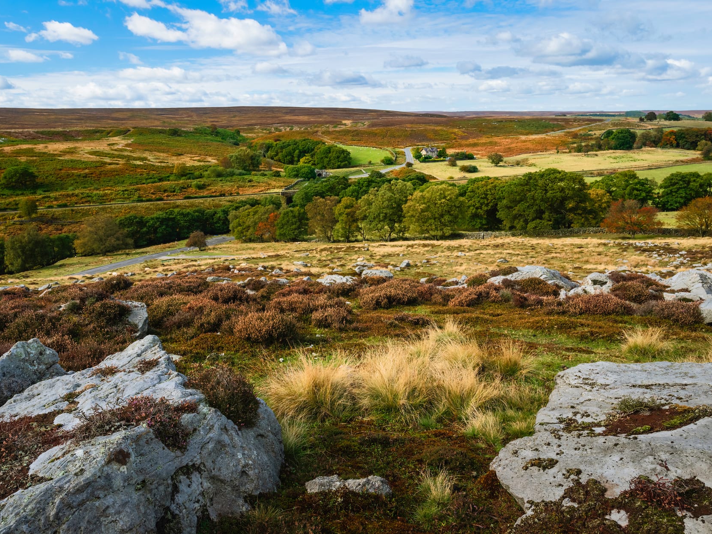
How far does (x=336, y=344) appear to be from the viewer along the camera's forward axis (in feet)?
34.1

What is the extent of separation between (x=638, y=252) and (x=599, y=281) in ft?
77.5

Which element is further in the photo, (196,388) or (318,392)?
(318,392)

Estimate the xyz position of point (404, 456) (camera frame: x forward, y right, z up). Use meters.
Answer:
(5.42, 0.64, -2.52)

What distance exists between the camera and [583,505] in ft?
12.4

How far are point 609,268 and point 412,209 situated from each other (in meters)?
40.5

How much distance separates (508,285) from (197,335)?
12.6 metres

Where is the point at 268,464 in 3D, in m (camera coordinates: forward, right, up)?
(4.59, -1.01, -2.24)

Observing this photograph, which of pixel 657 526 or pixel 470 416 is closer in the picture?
pixel 657 526

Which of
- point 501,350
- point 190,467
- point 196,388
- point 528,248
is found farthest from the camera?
point 528,248

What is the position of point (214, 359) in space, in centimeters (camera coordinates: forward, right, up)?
(891, -316, -205)

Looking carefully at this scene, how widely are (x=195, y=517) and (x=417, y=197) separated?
6592 cm

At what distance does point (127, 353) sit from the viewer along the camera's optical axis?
705cm

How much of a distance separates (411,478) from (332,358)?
3689mm

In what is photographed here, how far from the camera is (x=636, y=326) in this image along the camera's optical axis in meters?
11.3

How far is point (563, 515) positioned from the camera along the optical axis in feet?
12.3

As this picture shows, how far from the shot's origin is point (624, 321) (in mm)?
12374

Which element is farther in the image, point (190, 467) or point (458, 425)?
point (458, 425)

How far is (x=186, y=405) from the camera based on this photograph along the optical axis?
438 cm

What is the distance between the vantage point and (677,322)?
11.9 m

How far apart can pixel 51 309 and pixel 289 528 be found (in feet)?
38.0

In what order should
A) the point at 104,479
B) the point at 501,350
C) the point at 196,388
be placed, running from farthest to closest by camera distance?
the point at 501,350 → the point at 196,388 → the point at 104,479

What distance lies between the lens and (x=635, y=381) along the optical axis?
632 cm
